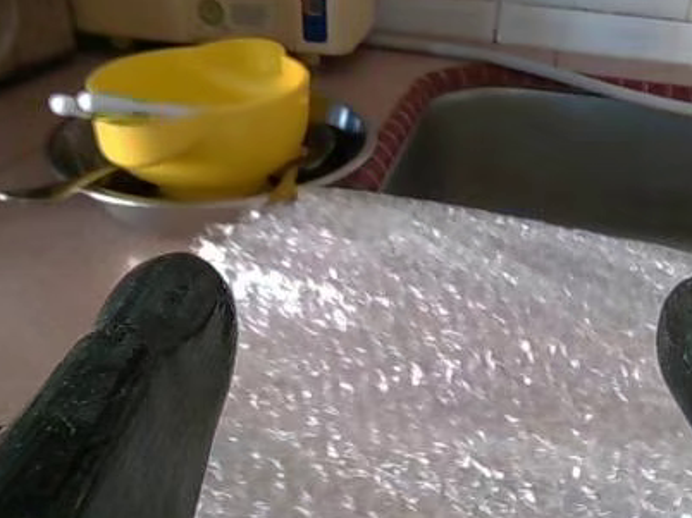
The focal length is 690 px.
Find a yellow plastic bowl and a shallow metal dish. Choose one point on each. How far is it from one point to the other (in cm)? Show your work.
Yellow plastic bowl: at (219, 152), depth ≈ 32.4 cm
Shallow metal dish: at (135, 202), depth ≈ 30.5 cm
Offset across the image ≈ 4.1 cm
Depth offset = 32.4 - 30.5 = 1.9 cm
Straight-line distance = √(offset across the image² + depth offset²) = √(4.1² + 1.9²) = 4.5 cm
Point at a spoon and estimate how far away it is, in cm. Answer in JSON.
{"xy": [61, 190], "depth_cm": 31.0}
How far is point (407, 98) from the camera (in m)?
0.51
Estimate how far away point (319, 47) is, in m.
0.51
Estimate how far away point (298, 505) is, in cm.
18.9
